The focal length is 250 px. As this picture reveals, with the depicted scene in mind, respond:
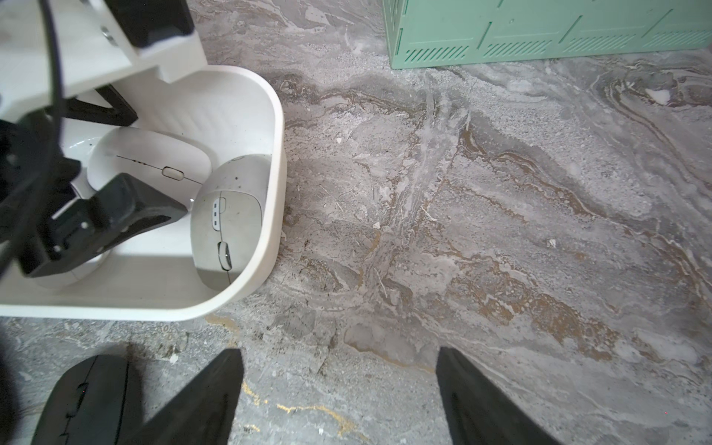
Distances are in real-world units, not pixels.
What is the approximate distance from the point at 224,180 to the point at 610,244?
31.2cm

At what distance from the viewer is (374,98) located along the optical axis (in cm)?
25.4

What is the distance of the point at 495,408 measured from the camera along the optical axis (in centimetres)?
6.8

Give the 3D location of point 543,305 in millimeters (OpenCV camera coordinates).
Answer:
(156, 62, 191)

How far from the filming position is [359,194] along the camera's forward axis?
0.22 m

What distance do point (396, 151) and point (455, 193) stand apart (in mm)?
65

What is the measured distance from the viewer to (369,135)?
0.24 metres

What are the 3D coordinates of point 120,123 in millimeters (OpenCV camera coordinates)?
(-179, -72, 201)

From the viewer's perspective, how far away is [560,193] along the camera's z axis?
21.7 centimetres

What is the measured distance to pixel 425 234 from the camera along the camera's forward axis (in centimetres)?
21.0

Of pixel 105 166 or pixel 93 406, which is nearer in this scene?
pixel 93 406

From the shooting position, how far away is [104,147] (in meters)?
0.20

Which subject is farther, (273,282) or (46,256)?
(273,282)

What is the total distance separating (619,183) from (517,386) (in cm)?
18.9

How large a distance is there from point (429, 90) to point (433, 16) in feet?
0.19

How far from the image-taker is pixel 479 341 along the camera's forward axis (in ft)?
0.61

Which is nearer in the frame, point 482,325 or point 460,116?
point 482,325

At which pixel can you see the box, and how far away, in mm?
(277, 174), 159 mm

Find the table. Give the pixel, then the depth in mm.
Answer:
(501, 231), 209 mm
